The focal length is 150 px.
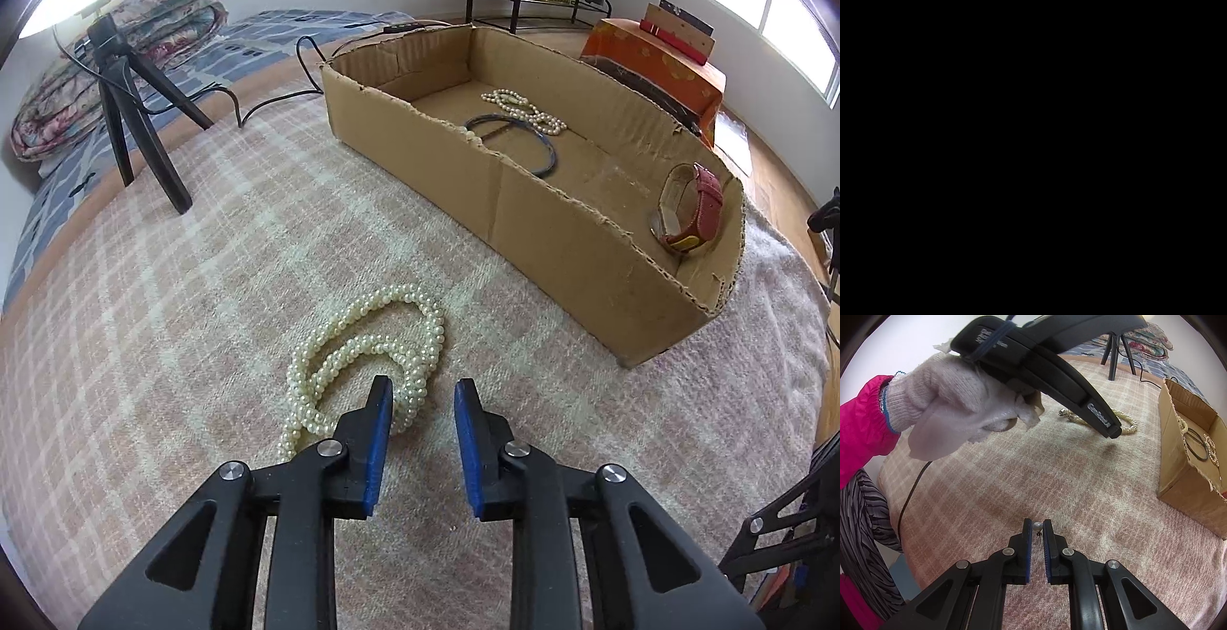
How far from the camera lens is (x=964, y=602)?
46mm

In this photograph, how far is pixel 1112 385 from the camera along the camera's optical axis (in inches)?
9.63

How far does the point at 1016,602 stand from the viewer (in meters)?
0.101

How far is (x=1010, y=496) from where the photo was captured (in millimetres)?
155

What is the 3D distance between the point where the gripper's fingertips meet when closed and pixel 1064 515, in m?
0.028

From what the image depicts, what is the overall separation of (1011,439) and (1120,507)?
0.159 metres

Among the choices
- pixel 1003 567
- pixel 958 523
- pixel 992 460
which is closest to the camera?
pixel 1003 567

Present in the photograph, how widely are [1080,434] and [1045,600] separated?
0.189 meters

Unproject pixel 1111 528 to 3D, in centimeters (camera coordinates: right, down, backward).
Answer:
(7.1, 4.1, -12.0)

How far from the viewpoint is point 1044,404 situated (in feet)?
0.752

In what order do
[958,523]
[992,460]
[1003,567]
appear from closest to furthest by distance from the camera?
1. [1003,567]
2. [958,523]
3. [992,460]

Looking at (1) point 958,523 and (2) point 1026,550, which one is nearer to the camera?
(2) point 1026,550

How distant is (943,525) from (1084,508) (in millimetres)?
162

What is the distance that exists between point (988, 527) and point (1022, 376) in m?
0.134

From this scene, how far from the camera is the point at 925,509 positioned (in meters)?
0.170

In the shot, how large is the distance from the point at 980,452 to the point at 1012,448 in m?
0.049

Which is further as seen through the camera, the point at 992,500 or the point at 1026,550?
the point at 992,500

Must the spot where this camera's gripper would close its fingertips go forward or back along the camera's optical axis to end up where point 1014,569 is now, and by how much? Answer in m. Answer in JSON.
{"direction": "back", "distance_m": 0.061}

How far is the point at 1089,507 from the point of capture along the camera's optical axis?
0.438 feet

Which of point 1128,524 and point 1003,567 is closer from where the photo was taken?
point 1003,567

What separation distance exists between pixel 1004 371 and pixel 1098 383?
294 mm

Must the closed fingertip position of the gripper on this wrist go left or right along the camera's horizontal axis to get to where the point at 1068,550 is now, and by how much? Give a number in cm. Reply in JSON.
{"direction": "right", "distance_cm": 1.9}

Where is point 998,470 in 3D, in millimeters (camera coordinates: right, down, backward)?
(-43, -16, -176)

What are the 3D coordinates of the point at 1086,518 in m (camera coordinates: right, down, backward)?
(0.048, 0.032, -0.129)

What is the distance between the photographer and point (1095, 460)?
0.157m

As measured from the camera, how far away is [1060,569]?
69mm

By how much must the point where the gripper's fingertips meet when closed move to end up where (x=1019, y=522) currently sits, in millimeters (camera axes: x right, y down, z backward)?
(-16, 1, -11)
